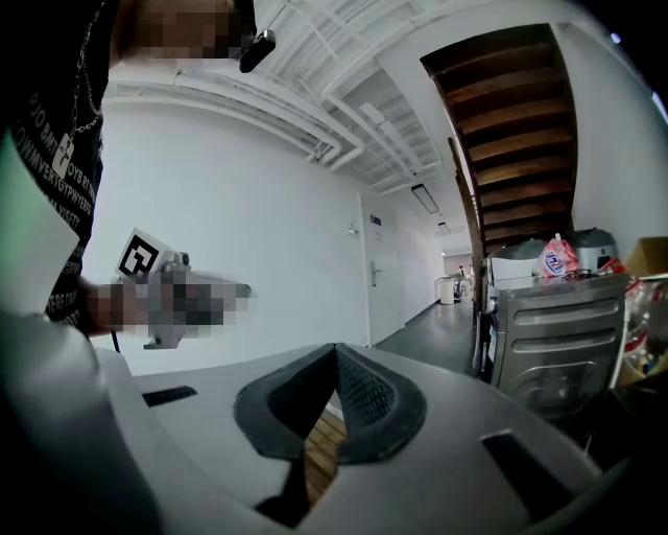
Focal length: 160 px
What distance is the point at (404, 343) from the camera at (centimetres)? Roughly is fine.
197 cm
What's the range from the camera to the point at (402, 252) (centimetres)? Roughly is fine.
285 cm
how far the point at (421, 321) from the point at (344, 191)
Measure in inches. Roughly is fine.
110 in
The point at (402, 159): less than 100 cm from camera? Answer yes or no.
no
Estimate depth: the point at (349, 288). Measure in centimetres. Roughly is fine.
173 cm
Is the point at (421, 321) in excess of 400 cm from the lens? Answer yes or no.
no
